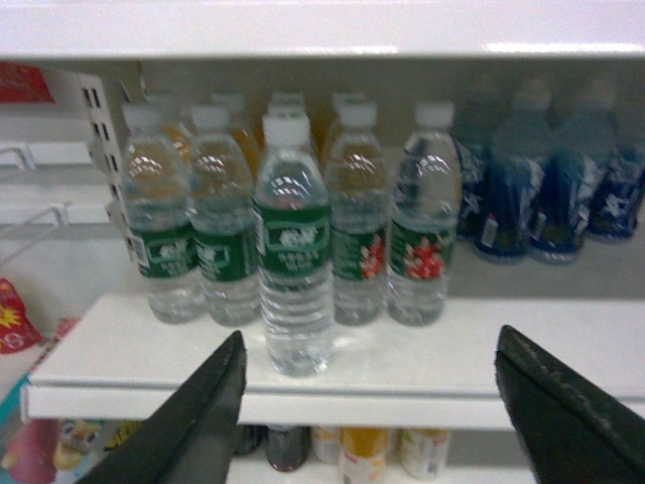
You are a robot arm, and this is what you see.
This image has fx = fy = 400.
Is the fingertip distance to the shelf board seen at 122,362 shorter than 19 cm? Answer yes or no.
no

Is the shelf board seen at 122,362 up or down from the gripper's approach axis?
down

